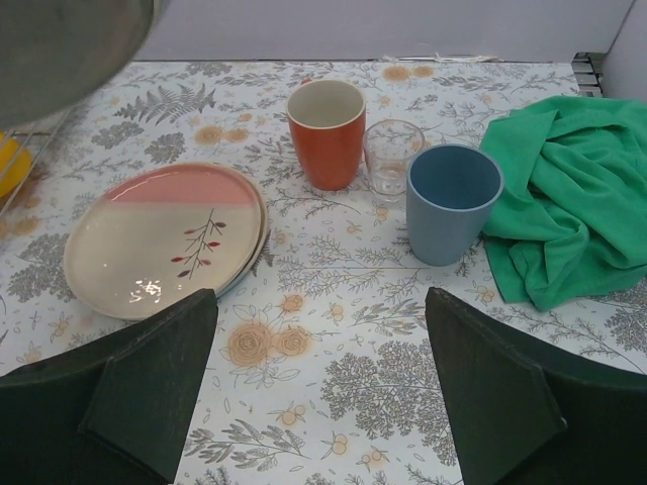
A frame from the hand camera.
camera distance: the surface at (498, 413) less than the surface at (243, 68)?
Yes.
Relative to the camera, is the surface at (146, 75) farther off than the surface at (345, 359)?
Yes.
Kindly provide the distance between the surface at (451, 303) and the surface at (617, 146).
0.356 meters.
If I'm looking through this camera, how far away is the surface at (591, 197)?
0.334 meters.
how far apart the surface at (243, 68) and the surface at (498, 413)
0.659 meters.
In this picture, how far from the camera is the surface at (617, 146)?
0.366 meters.
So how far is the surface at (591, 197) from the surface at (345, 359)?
0.254 meters.
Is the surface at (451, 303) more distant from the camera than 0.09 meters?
Yes.
